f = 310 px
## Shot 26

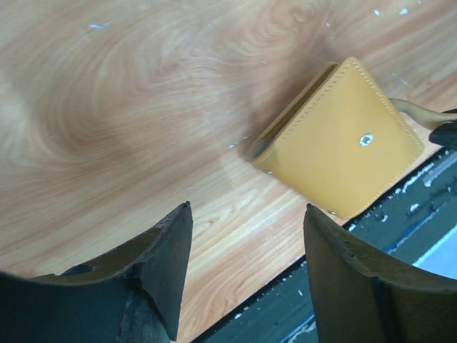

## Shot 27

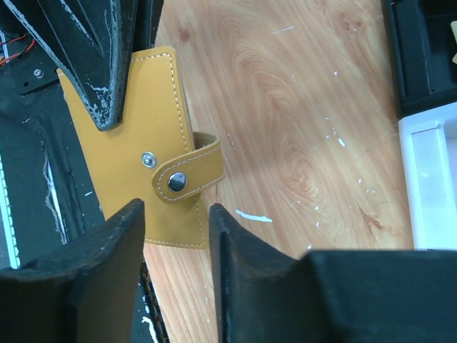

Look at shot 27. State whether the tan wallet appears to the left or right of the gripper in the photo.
left

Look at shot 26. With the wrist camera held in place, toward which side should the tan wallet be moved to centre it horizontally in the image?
left

